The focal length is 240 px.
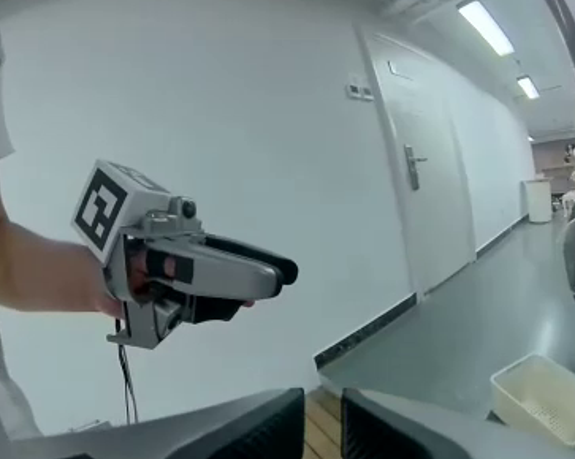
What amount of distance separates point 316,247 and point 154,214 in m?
1.04

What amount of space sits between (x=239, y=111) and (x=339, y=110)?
603mm

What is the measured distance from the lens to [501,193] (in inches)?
98.93

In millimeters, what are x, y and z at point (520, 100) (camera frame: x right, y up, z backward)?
(4540, 2941, -3340)

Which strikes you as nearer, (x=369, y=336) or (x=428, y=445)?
(x=428, y=445)

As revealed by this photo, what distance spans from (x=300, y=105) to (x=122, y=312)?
4.232 ft

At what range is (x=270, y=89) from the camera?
1.17 metres

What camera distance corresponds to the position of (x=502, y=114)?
9.506 ft

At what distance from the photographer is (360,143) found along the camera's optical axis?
140.0 cm

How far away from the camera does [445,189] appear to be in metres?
1.81

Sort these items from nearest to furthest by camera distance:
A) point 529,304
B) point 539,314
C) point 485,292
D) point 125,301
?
point 125,301 < point 539,314 < point 529,304 < point 485,292

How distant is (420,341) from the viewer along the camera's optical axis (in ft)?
3.58

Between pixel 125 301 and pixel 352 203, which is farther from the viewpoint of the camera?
pixel 352 203

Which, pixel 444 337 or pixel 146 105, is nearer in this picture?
pixel 146 105

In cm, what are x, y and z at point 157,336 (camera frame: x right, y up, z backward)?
(-12.0, -9.1, -19.1)

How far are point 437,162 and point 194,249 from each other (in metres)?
2.17

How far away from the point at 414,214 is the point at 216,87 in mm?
1444

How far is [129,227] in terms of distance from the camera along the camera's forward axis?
170 mm

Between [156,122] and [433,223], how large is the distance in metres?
1.88

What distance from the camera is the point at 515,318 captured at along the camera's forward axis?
0.94 metres

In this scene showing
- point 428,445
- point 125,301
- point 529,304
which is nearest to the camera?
point 428,445

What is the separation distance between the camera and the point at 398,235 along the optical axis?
1.48m

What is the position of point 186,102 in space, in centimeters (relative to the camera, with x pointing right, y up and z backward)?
(-44.8, 56.3, -99.7)
